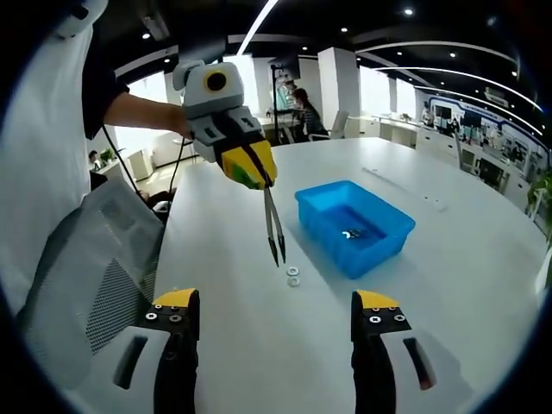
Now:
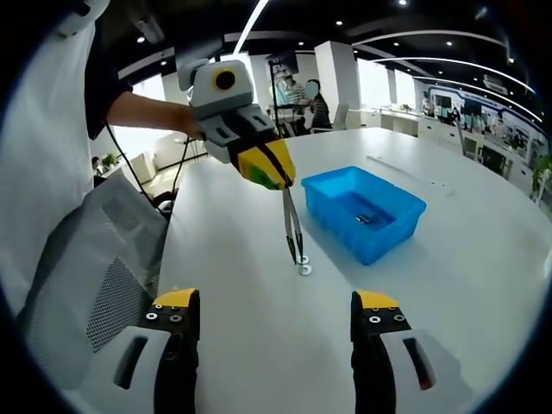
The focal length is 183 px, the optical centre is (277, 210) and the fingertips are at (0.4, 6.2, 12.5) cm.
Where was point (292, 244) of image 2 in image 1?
[274, 246]
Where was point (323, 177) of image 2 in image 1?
[316, 190]
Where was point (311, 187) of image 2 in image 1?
[305, 200]
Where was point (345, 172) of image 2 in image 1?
[339, 187]
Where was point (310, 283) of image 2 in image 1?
[298, 294]
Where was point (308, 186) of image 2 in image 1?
[301, 199]
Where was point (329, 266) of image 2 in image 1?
[317, 278]
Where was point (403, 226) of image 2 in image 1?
[392, 242]
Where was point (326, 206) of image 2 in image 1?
[318, 219]
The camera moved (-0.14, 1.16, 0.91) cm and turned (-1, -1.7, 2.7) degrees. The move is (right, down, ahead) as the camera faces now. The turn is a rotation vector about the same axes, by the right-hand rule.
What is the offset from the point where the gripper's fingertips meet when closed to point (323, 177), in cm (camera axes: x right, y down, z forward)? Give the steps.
Same point in image 1: (316, 190)
Lens distortion: small
Without the rotation = (316, 190) rotated by (1, 1.7, -2.7) degrees = (321, 185)
Parallax in y = 185 − 177 = 8 px, too small to triangulate
Estimated depth ≈ 30.0 cm
Right of the camera ≈ 7.8 cm
Down from the camera ≈ -5.7 cm
Offset = (right, down, depth) − fingertips = (7.8, -5.7, 30.0) − (0.4, 6.2, 12.5) = (7.4, -11.9, 17.5) cm
Would the fingertips close on that exact spot? no
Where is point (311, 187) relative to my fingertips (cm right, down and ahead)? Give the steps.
Same point in image 1: (305, 200)
Lens distortion: small
Without the rotation = (305, 200) rotated by (1, 1.7, -2.7) degrees = (310, 195)
Parallax in y = 195 − 187 = 8 px, too small to triangulate
Estimated depth ≈ 26.3 cm
Right of the camera ≈ 5.1 cm
Down from the camera ≈ -3.4 cm
Offset = (right, down, depth) − fingertips = (5.1, -3.4, 26.3) − (0.4, 6.2, 12.5) = (4.7, -9.6, 13.8) cm
Would the fingertips close on that exact spot? no
